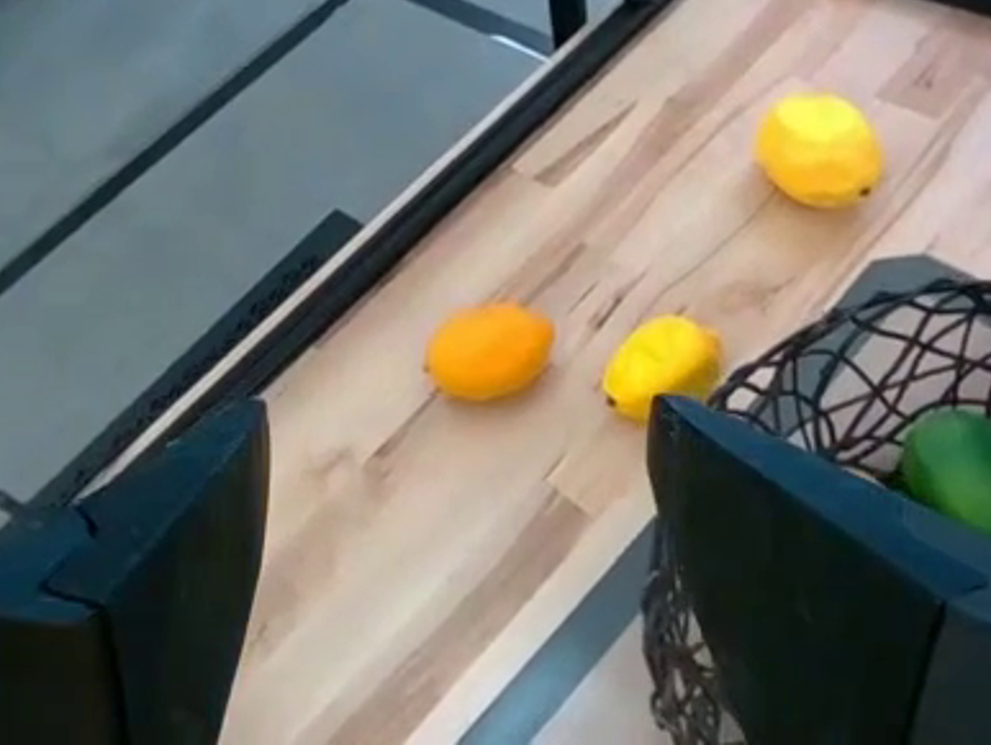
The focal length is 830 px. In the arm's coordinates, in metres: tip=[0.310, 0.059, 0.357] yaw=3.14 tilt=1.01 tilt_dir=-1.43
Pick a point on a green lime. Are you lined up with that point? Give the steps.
Green lime: pixel (974, 479)
Where the gripper would land if lowered straight down: below the image
Gap right in the image ≈ 0.200 m
Gap up in the image ≈ 0.108 m
Image right, in the arm's axes = (cos(yaw), sin(yaw)) = (cos(3.14), sin(3.14)) = (-1.000, 0.002)
Image up, in the arm's axes = (-sin(yaw), cos(yaw)) = (-0.002, -1.000)
Move = gap right × image right + gap up × image up = 0.200 × (-1.000, 0.002) + 0.108 × (-0.002, -1.000) = (-0.200, -0.108) m
Target = tip + move = (0.310, 0.059) + (-0.200, -0.108) = (0.110, -0.049) m
Distance to move = √((-0.200)² + (-0.108)²) = 0.227 m
Lined up (within 0.02 m)? 0.227 ≥ 0.02, so no
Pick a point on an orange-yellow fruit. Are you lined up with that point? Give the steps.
Orange-yellow fruit: pixel (494, 337)
Where the gripper would land if lowered straight down: below the image
Gap right in the image ≈ -0.013 m
Gap up in the image ≈ 0.228 m
Image right, in the arm's axes = (cos(yaw), sin(yaw)) = (cos(3.14), sin(3.14)) = (-1.000, 0.002)
Image up, in the arm's axes = (-sin(yaw), cos(yaw)) = (-0.002, -1.000)
Move = gap right × image right + gap up × image up = -0.013 × (-1.000, 0.002) + 0.228 × (-0.002, -1.000) = (0.013, -0.228) m
Target = tip + move = (0.310, 0.059) + (0.013, -0.228) = (0.323, -0.169) m
Distance to move = √(0.013² + (-0.228)²) = 0.228 m
Lined up (within 0.02 m)? 0.228 ≥ 0.02, so no
